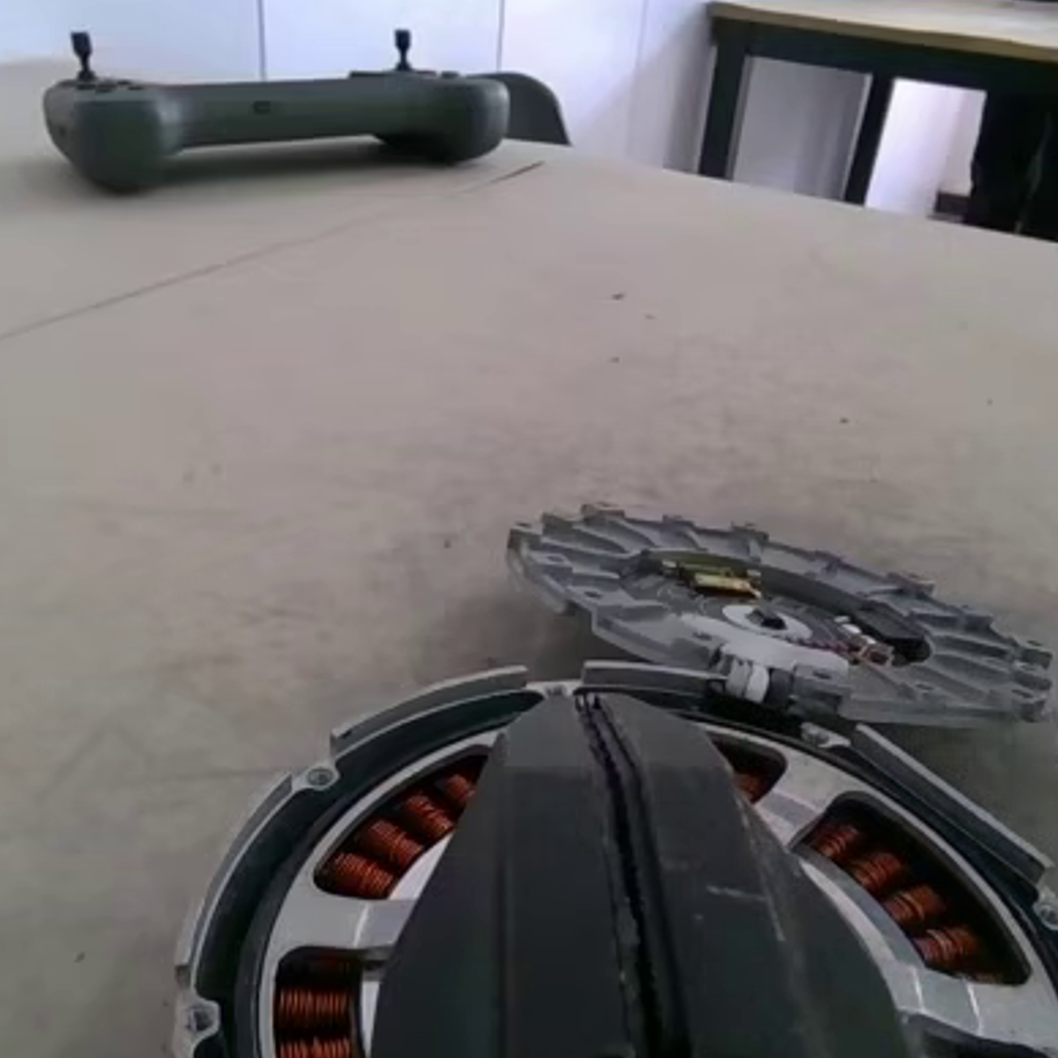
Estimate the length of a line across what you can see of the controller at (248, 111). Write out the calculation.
Actual span ≈ 20.8 cm
Endpoints: (44, 113), (508, 109)
Apparent span = √((508 - 44)² + (113 - 109)²) = 464 px
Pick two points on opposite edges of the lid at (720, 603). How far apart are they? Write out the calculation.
Actual span ≈ 9.0 cm
Endpoints: (512, 539), (1045, 704)
Apparent span = √((1045 - 512)² + (704 - 539)²) = 558 px
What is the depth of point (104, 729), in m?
0.165
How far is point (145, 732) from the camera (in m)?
0.165
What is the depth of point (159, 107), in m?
0.407
